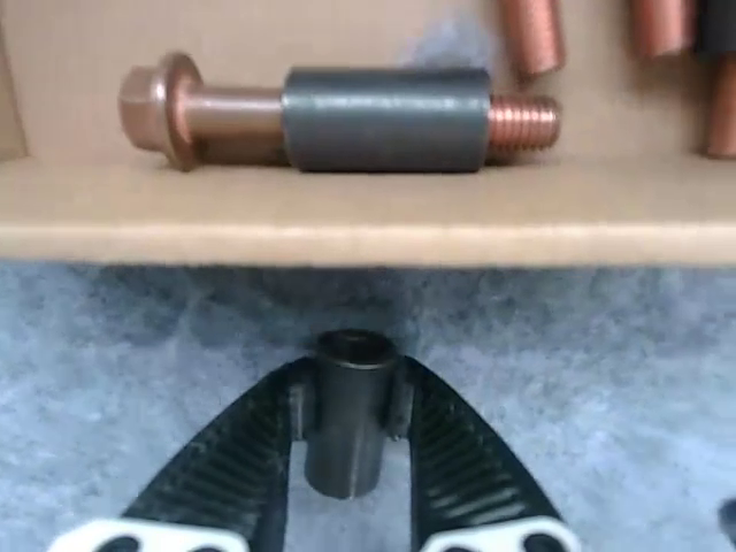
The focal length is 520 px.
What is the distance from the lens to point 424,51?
0.094 metres

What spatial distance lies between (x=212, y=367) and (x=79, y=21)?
7.6 centimetres

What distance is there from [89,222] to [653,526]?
142 millimetres

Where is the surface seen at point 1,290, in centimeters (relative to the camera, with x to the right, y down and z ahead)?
(-8.7, 0.3, 11.9)

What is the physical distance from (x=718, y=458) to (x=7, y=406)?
0.174 metres

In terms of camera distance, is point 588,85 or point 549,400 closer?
point 588,85

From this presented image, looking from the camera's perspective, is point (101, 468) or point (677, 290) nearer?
point (677, 290)

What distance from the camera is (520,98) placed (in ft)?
0.288

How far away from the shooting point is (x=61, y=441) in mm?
133

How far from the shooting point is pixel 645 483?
0.126m

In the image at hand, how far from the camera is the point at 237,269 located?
0.373 feet

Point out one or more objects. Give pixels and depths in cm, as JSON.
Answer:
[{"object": "dark sleeve", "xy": [345, 443], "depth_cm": 11.0}, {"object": "grey desk", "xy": [644, 369], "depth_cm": 11.6}]

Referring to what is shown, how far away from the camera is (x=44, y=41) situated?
0.320ft

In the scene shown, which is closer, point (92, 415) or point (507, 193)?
point (507, 193)

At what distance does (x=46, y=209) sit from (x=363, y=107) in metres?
0.047

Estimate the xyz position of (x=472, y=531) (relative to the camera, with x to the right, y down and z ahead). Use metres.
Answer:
(0.013, 0.037, 0.076)

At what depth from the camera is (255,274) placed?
11.4cm

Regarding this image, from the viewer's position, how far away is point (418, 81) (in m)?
0.082
